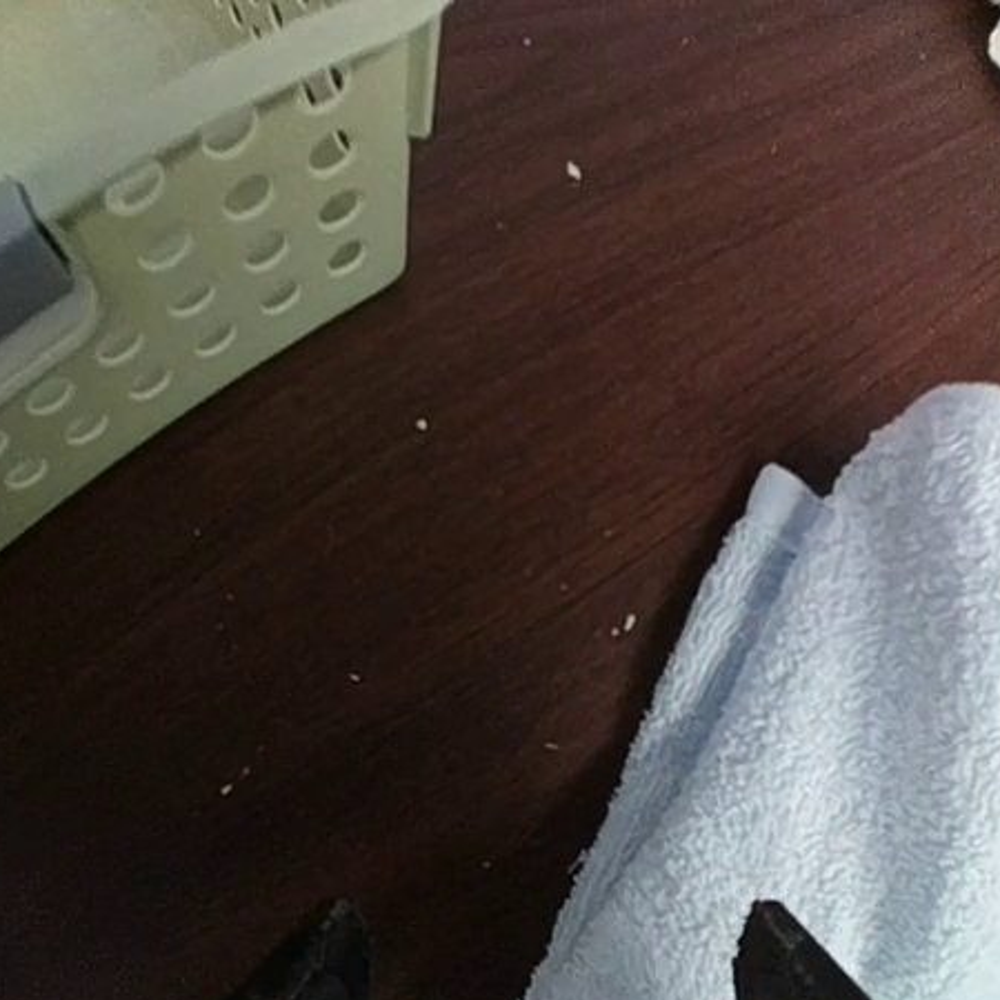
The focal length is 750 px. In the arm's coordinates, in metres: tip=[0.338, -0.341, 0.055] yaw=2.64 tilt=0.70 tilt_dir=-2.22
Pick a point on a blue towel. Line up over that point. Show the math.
Blue towel: pixel (938, 727)
Going straight down, the gripper lands at: (522, 890)
Offset right in the picture ~ 0.064 m
Offset up in the picture ~ 0.028 m
Picture right, in the arm's axes = (cos(yaw), sin(yaw)) = (cos(2.64), sin(2.64)) = (-0.877, 0.481)
Picture up, in the arm's axes = (-sin(yaw), cos(yaw)) = (-0.481, -0.877)
Move = offset right * picture right + offset up * picture up = 0.064 * (-0.877, 0.481) + 0.028 * (-0.481, -0.877) = (-0.070, 0.006) m
Goal = tip + move = (0.338, -0.341) + (-0.070, 0.006) = (0.268, -0.335) m
Distance to move = sqrt((-0.070)**2 + 0.006**2) = 0.070 m
Lined up before moving (within 0.02 m)? 0.070 >= 0.02, so no
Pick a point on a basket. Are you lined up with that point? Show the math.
Basket: pixel (125, 256)
Going straight down, the gripper lands at: (522, 890)
Offset right in the picture ~ -0.064 m
Offset up in the picture ~ 0.092 m
Picture right, in the arm's axes = (cos(yaw), sin(yaw)) = (cos(2.64), sin(2.64)) = (-0.877, 0.481)
Picture up, in the arm's axes = (-sin(yaw), cos(yaw)) = (-0.481, -0.877)
Move = offset right * picture right + offset up * picture up = -0.064 * (-0.877, 0.481) + 0.092 * (-0.481, -0.877) = (0.012, -0.111) m
Goal = tip + move = (0.338, -0.341) + (0.012, -0.111) = (0.350, -0.452) m
Distance to move = sqrt(0.012**2 + (-0.111)**2) = 0.112 m
Lined up (within 0.02 m)? 0.112 >= 0.02, so no
